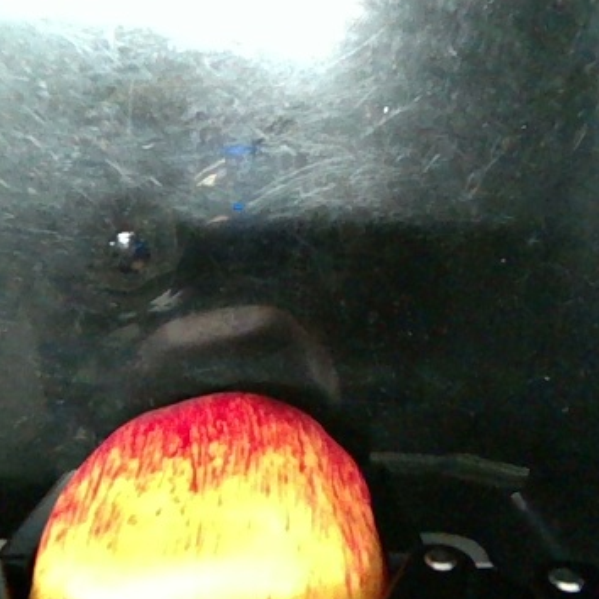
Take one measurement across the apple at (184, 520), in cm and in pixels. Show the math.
Physical span ~ 5.7 cm
Edge pixels: (49, 520), (373, 520)
Apparent span = 373 - 49 = 324 px
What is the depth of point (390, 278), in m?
0.156
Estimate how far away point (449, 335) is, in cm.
16.0
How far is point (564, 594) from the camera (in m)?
0.100
